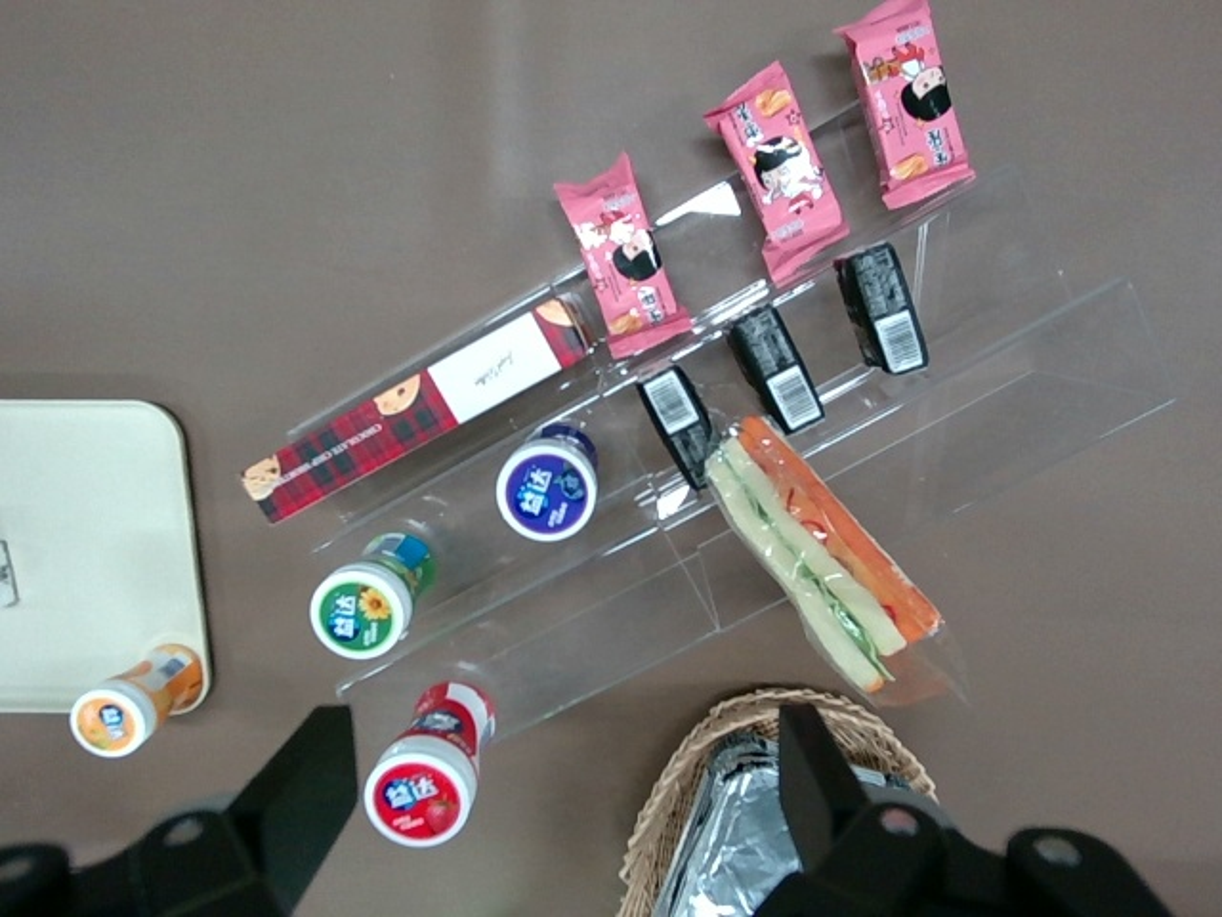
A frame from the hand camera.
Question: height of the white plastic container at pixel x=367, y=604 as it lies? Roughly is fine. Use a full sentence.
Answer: The white plastic container at pixel x=367, y=604 stands 0.17 m high.

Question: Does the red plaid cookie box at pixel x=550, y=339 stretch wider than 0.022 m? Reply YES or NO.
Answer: YES

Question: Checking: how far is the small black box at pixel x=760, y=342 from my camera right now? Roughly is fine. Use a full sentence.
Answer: The small black box at pixel x=760, y=342 sits 0.41 m from the camera.

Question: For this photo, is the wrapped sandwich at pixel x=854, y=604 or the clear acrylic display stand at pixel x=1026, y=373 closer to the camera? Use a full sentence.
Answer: Out of the wrapped sandwich at pixel x=854, y=604 and the clear acrylic display stand at pixel x=1026, y=373, closest to the camera is the wrapped sandwich.

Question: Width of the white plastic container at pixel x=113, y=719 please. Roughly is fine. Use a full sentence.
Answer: The white plastic container at pixel x=113, y=719 is roughly 0.05 m across.

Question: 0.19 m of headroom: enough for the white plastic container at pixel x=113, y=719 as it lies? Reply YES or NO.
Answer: YES

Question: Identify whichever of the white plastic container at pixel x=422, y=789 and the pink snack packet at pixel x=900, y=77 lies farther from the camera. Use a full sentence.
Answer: Of the two, the white plastic container at pixel x=422, y=789 and the pink snack packet at pixel x=900, y=77, the farther is the pink snack packet.

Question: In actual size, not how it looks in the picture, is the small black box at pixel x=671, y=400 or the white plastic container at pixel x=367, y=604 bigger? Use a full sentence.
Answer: For the small black box at pixel x=671, y=400 versus the white plastic container at pixel x=367, y=604, the larger object is the white plastic container.

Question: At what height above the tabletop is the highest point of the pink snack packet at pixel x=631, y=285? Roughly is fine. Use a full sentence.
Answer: The top of the pink snack packet at pixel x=631, y=285 is 0.07 m above the tabletop.

